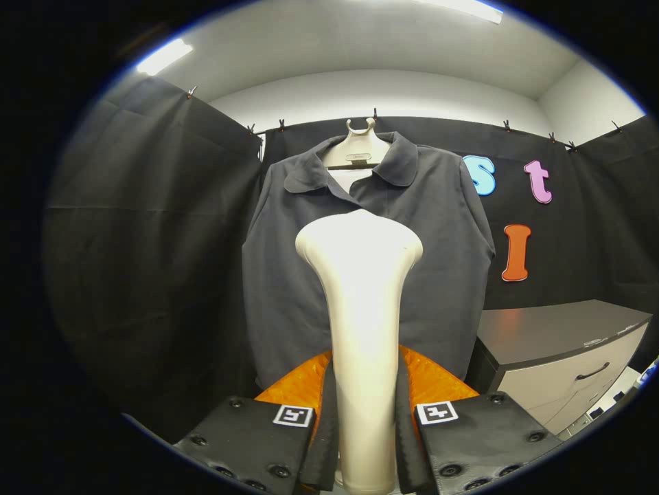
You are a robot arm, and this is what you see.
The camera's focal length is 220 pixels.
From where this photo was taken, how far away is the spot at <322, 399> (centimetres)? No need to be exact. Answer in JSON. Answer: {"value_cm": 8}
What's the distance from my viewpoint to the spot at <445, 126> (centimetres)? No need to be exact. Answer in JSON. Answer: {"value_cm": 103}
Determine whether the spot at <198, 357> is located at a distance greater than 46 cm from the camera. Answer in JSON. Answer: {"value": true}
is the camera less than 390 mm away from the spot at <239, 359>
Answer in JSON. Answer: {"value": false}
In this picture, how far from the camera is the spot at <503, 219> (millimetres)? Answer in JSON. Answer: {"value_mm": 892}
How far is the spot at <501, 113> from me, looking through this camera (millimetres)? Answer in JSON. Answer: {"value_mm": 1007}
